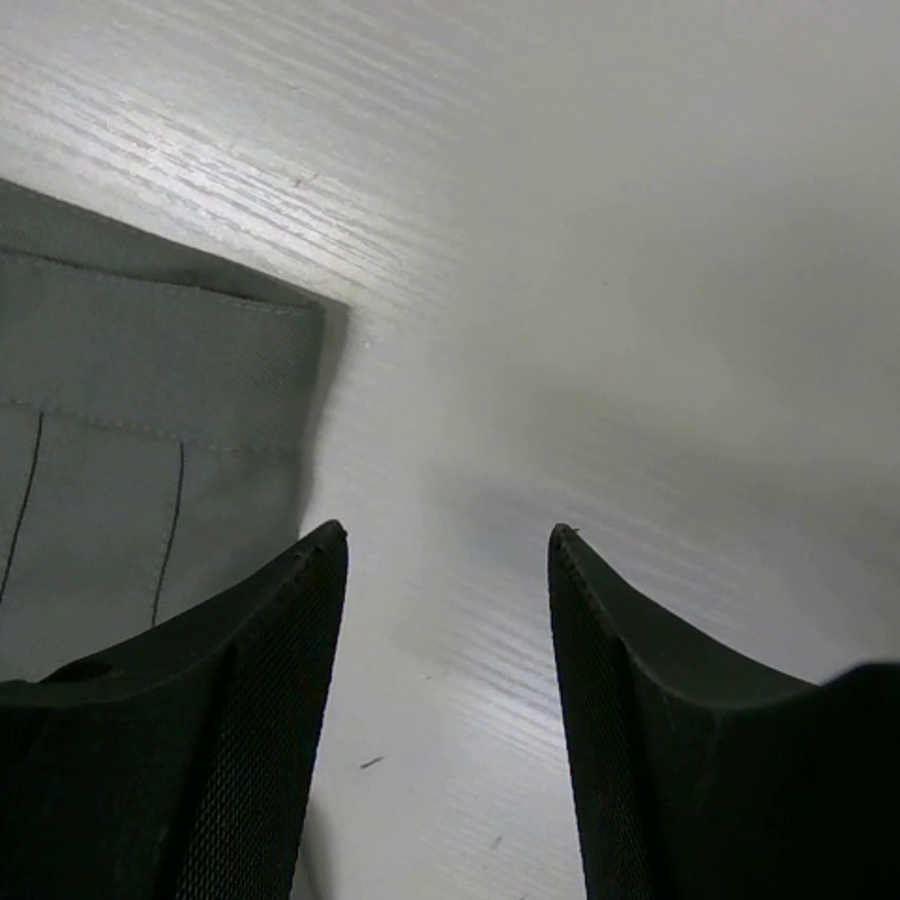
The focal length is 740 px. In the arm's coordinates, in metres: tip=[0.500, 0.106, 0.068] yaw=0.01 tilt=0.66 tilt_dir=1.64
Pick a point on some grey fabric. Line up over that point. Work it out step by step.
Grey fabric: at (85, 389)
Spot straight below the gripper: (462, 476)
Error right in the image: about -0.101 m
Error up in the image: about 0.023 m
Image right, in the arm's axes = (cos(yaw), sin(yaw)) = (cos(0.01), sin(0.01)) = (1.000, 0.010)
Image up, in the arm's axes = (-sin(yaw), cos(yaw)) = (-0.010, 1.000)
Move = error right * image right + error up * image up = -0.101 * (1.000, 0.010) + 0.023 * (-0.010, 1.000) = (-0.101, 0.022) m
Goal = tip + move = (0.500, 0.106) + (-0.101, 0.022) = (0.399, 0.128) m
Distance to move = sqrt((-0.101)^2 + 0.022^2) = 0.103 m
Lined up before moving (within 0.02 m)? 0.103 >= 0.02, so no
